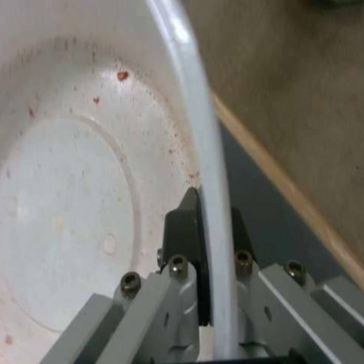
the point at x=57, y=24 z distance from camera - 6.2 inches.
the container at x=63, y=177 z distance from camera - 7.2 inches.
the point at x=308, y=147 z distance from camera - 33.9 inches.
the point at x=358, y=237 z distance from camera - 32.5 inches.
